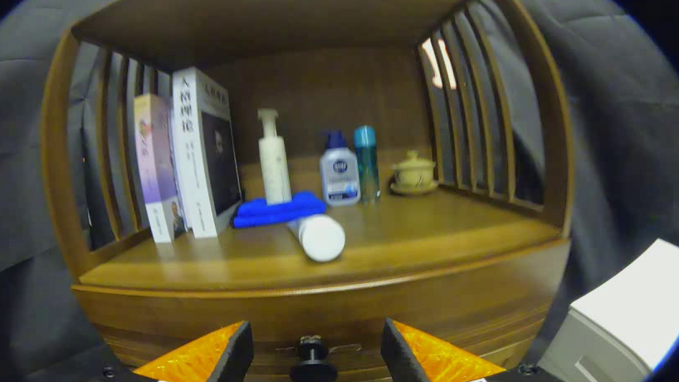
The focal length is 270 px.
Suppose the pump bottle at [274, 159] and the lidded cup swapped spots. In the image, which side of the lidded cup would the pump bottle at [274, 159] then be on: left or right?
right
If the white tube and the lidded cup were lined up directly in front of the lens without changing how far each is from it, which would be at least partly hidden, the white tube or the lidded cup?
the lidded cup
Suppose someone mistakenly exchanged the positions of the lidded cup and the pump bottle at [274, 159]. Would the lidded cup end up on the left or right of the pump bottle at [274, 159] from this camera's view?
left
